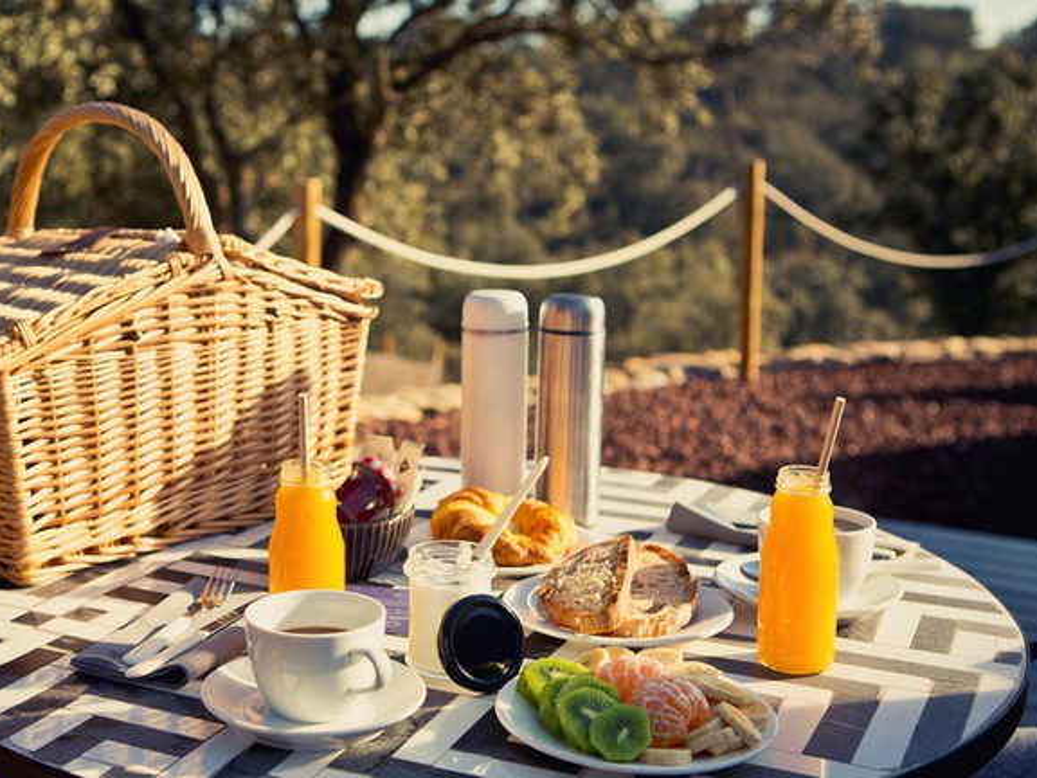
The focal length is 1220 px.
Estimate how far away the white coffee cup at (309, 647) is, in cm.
100.0
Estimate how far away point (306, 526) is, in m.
1.32
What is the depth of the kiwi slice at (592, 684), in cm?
100.8
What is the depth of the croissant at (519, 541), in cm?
149.5
